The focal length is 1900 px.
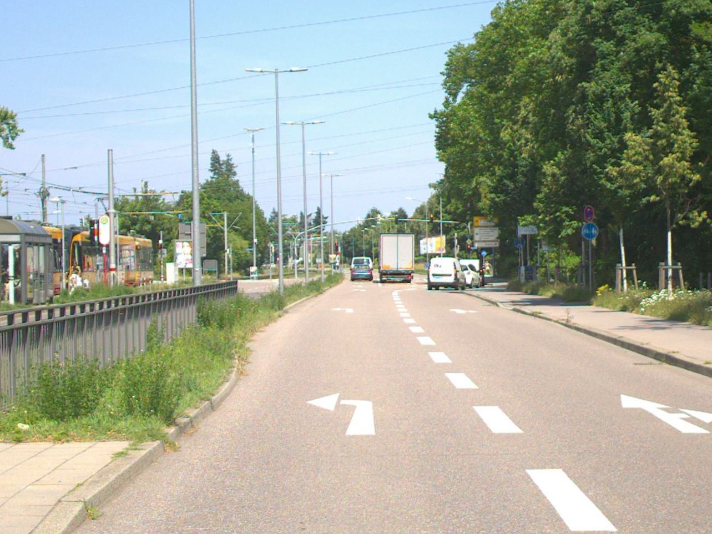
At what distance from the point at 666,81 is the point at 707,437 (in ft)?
146

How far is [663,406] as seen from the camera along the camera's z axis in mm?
19562

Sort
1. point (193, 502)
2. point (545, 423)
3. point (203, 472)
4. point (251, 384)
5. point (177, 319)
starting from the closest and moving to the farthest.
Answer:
point (193, 502) → point (203, 472) → point (545, 423) → point (251, 384) → point (177, 319)

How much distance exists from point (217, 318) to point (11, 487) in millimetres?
18726

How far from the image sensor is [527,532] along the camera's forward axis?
34.6 ft

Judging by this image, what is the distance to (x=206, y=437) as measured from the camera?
53.0 ft

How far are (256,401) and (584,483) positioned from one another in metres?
7.82

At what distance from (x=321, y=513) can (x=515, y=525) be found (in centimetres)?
123

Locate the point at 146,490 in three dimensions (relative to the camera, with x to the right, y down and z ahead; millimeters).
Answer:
(-1358, 1447, 12367)

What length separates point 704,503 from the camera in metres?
11.7

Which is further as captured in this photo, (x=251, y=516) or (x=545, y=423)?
(x=545, y=423)

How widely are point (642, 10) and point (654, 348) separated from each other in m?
29.7

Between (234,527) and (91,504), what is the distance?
859 mm

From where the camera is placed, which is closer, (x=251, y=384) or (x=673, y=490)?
(x=673, y=490)

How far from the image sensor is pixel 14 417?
15.5 metres

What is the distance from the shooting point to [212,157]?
4184cm

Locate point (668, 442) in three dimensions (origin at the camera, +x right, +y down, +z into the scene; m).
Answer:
(2.59, 1.44, 15.67)

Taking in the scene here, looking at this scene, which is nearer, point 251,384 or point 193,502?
point 193,502

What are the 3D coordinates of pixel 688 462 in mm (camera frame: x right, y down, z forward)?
(2498, 1454, 14227)

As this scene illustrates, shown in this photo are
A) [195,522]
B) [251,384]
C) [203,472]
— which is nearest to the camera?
[195,522]

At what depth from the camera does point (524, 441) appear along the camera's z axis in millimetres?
15804

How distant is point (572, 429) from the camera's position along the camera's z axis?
16914 millimetres

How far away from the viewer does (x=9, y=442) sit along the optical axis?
47.7ft
